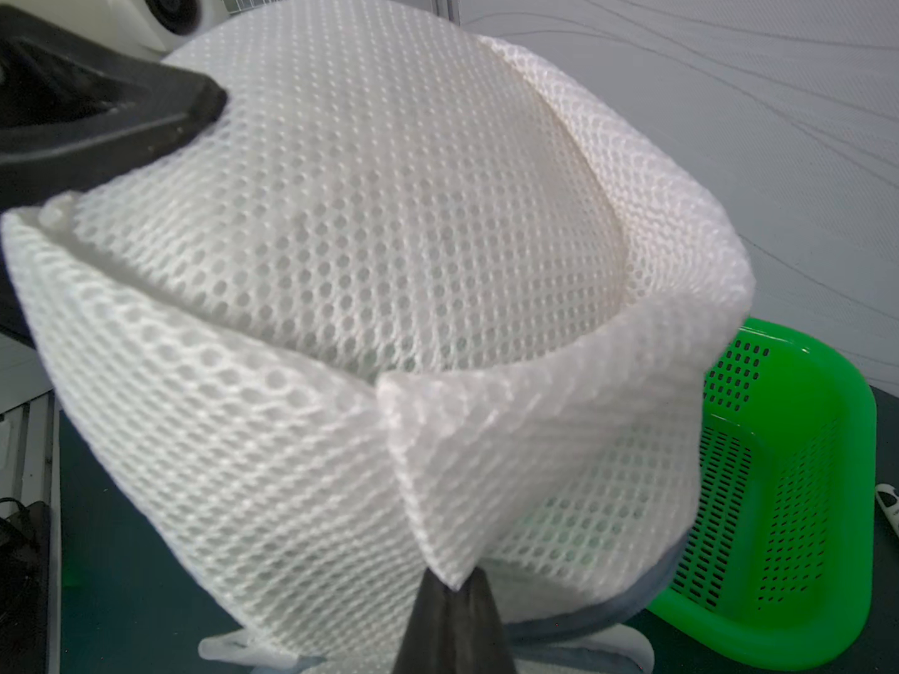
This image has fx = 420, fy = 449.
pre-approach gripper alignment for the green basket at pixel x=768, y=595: 0.22 m right; 0.19 m down
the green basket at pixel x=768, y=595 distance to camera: 0.29 m
